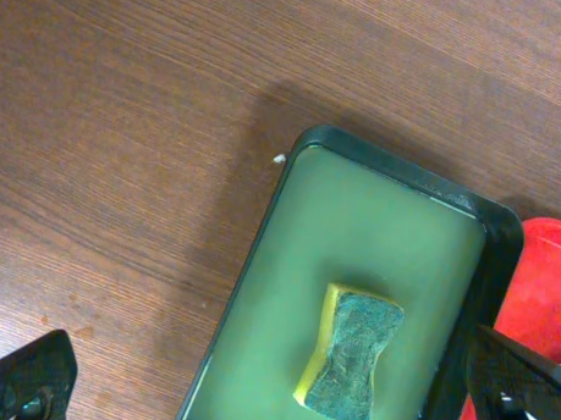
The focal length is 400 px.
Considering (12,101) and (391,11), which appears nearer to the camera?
(12,101)

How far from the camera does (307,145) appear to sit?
0.31 meters

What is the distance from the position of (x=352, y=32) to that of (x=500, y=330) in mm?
279

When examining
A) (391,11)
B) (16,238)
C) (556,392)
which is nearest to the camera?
(556,392)

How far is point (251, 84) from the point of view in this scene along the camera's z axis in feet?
1.05

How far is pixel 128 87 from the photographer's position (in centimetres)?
30.8

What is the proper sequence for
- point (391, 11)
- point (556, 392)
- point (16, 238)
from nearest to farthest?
1. point (556, 392)
2. point (16, 238)
3. point (391, 11)

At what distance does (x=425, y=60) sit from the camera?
0.34m

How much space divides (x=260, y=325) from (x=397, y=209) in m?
0.14

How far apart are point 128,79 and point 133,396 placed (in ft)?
0.79

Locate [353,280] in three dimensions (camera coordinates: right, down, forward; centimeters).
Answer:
(5.8, 5.6, 31.6)

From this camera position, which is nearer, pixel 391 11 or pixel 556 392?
pixel 556 392

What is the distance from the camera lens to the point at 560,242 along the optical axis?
1.113 ft

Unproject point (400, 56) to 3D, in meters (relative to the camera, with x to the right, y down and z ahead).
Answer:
(0.102, -0.131, 0.340)

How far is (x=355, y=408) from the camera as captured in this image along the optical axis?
0.939 feet

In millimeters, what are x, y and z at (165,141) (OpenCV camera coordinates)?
(-90, -54, 309)

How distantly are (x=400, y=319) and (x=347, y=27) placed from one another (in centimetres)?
24.2

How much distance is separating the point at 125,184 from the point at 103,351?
0.13m

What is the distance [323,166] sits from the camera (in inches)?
12.50

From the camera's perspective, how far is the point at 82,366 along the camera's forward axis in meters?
0.29

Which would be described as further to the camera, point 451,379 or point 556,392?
point 451,379

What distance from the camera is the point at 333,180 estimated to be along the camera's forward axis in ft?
1.04

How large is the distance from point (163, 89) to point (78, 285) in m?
0.16
